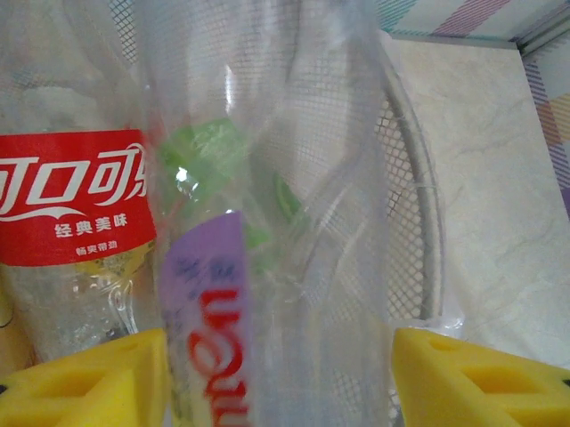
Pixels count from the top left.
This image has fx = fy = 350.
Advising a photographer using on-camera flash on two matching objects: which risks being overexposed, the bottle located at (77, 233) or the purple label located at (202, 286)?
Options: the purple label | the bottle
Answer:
the purple label
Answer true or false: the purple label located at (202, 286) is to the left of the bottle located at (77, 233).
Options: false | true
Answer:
false
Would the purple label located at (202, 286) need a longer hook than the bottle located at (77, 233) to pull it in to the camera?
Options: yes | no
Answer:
no
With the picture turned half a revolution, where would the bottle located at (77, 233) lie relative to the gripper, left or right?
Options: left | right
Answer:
right
